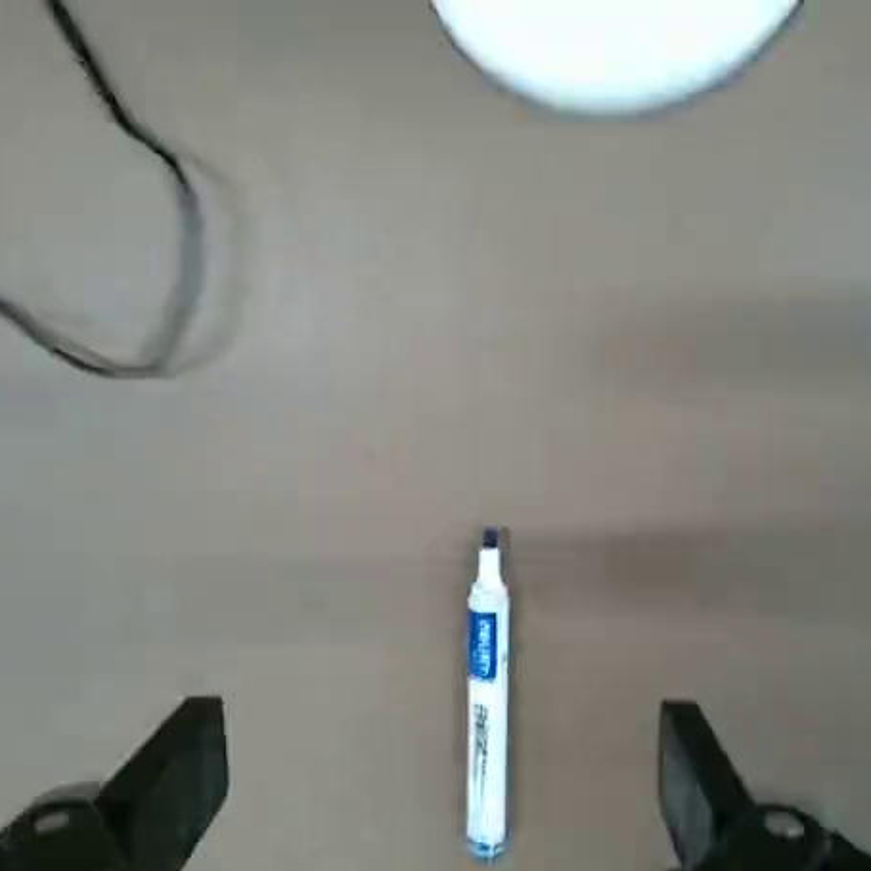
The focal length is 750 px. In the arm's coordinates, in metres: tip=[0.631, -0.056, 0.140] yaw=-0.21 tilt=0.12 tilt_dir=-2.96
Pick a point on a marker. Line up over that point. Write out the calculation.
Marker: at (483, 699)
Going straight down, the gripper lands at: (512, 533)
Offset right in the image: about -0.011 m
Offset up in the image: about -0.066 m
Image right, in the arm's axes = (cos(yaw), sin(yaw)) = (cos(-0.21), sin(-0.21)) = (0.978, -0.208)
Image up, in the arm's axes = (-sin(yaw), cos(yaw)) = (0.208, 0.978)
Move = offset right * image right + offset up * image up = -0.011 * (0.978, -0.208) + (-0.066) * (0.208, 0.978) = (-0.024, -0.062) m
Target = tip + move = (0.631, -0.056) + (-0.024, -0.062) = (0.607, -0.118) m
Distance to move = sqrt((-0.024)^2 + (-0.062)^2) = 0.066 m
Lined up already (within 0.02 m)? 0.066 >= 0.02, so no
